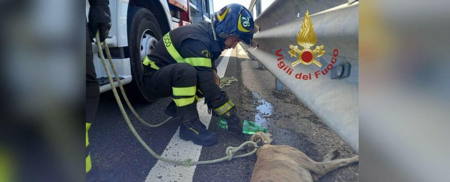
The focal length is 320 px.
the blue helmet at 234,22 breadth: 27 centimetres
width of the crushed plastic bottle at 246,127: 9 centimetres
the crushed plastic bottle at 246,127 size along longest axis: 33 centimetres
